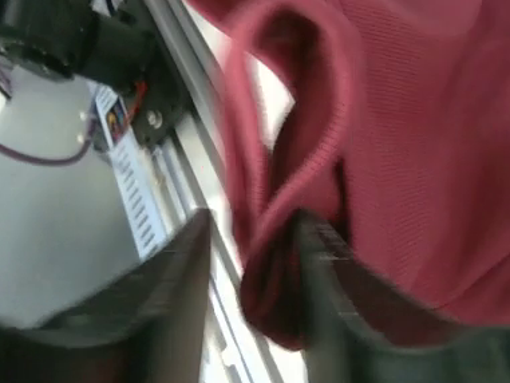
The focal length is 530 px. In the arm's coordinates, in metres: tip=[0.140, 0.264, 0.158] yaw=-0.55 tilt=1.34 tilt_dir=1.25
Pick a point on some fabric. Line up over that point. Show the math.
Fabric: at (486, 147)
Going straight down, the gripper lands at: (254, 220)
Offset right in the picture ≈ 0.029 m
Offset up in the picture ≈ 0.046 m
Picture right, in the arm's axes = (cos(yaw), sin(yaw)) = (cos(-0.55), sin(-0.55)) = (0.853, -0.523)
Picture up, in the arm's axes = (-sin(yaw), cos(yaw)) = (0.523, 0.853)
Move = offset right × picture right + offset up × picture up = 0.029 × (0.853, -0.523) + 0.046 × (0.523, 0.853) = (0.049, 0.024) m
New position = tip + move = (0.140, 0.264) + (0.049, 0.024) = (0.189, 0.288) m
Length of the move = √(0.049² + 0.024²) = 0.055 m
Already lined up (within 0.02 m)? 0.055 ≥ 0.02, so no
